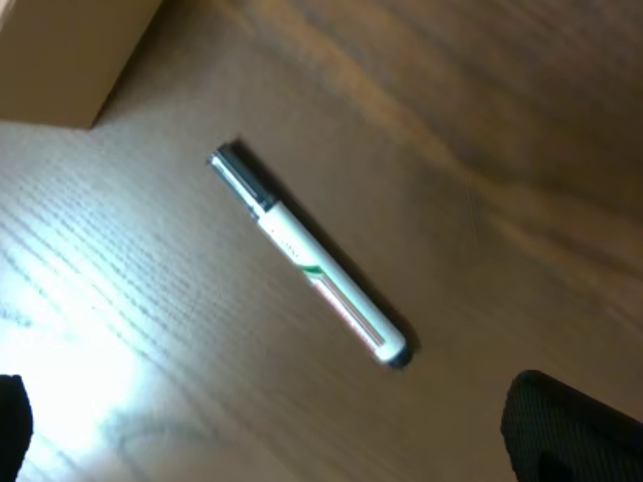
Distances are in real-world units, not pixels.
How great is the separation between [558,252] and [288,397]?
0.499ft

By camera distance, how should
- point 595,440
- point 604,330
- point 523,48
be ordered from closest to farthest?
point 595,440
point 523,48
point 604,330

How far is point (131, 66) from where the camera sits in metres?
0.24

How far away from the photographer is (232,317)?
260mm

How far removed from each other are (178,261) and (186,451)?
106 mm

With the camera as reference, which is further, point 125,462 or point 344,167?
point 125,462

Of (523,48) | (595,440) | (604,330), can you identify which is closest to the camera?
(595,440)

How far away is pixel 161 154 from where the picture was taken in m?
0.25

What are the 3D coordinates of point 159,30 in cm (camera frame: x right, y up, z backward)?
(-7.9, 10.3, -23.6)

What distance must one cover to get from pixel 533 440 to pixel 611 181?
7.94 inches

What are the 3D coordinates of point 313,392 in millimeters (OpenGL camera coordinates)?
(-5, -79, -268)

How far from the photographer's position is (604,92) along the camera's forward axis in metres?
0.25

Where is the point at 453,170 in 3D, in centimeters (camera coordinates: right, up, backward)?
(6.3, 3.4, -25.1)

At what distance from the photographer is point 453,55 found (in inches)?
9.52

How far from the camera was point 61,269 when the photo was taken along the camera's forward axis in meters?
0.25

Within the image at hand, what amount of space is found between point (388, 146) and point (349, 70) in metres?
0.04

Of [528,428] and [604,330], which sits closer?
[528,428]

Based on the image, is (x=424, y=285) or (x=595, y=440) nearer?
(x=595, y=440)

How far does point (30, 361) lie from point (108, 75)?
16.1cm

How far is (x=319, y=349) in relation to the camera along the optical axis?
264 millimetres

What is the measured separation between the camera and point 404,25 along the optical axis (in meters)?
0.24

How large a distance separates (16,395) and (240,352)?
179 mm

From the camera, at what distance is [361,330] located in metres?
0.25
